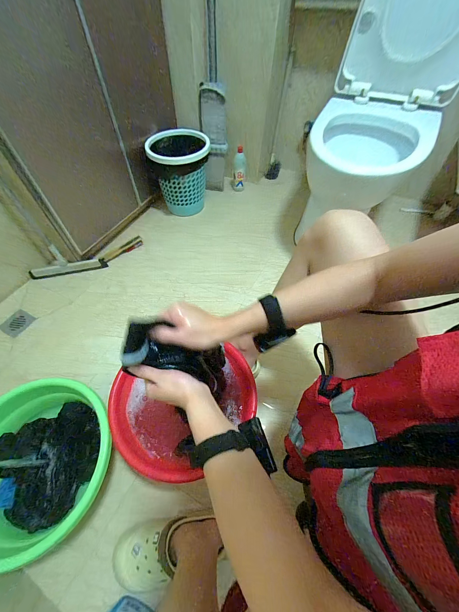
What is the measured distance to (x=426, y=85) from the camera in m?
0.834

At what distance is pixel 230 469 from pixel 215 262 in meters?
0.840

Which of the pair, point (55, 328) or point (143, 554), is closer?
point (143, 554)

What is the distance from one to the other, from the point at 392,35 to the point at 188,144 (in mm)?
760

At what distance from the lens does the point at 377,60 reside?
2.778 feet

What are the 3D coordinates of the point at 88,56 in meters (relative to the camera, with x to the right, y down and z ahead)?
(-0.432, -0.741, 0.746)

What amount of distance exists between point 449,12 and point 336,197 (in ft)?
1.550

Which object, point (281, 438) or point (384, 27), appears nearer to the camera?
point (281, 438)

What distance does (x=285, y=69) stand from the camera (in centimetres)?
117.1

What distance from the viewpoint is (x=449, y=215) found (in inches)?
43.54

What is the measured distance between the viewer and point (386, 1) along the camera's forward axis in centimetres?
77.4

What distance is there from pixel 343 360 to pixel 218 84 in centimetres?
112.9

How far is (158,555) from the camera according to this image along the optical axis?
415 millimetres

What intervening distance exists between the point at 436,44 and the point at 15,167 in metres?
1.266

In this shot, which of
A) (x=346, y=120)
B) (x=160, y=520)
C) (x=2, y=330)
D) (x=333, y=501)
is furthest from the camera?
(x=346, y=120)

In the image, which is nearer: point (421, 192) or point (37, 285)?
point (37, 285)

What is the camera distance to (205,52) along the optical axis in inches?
41.14

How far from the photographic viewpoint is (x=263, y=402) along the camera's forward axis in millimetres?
685

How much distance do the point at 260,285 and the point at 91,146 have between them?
2.755 ft

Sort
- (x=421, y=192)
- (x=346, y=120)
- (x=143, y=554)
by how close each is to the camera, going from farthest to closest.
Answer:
(x=421, y=192)
(x=346, y=120)
(x=143, y=554)

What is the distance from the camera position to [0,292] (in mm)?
850

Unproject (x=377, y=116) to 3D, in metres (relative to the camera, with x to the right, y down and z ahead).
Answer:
(0.499, -0.631, 0.889)

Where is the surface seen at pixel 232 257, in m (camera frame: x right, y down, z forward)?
(0.007, -0.194, 1.025)
